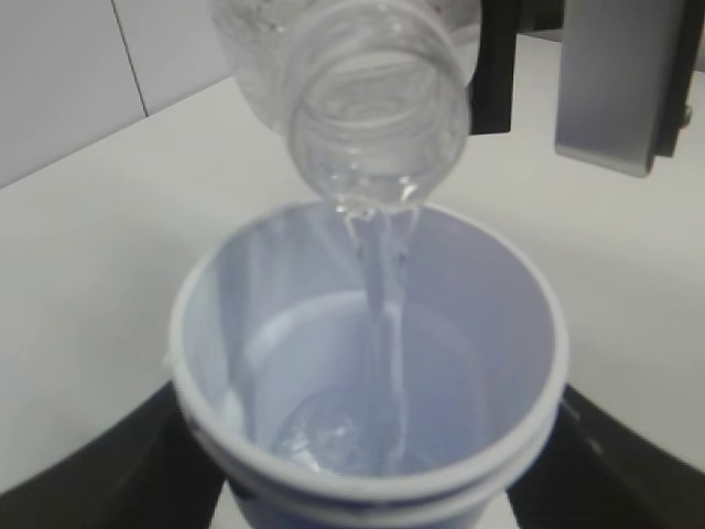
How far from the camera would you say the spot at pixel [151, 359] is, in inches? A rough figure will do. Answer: Looks like 12 in.
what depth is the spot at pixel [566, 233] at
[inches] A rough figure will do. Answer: Depth: 15 in.
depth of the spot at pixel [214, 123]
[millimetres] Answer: The depth is 502 mm.
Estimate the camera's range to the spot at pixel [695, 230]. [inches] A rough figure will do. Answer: Roughly 15 in from the viewpoint.
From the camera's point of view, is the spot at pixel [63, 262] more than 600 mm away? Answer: no
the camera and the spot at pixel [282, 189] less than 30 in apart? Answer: yes
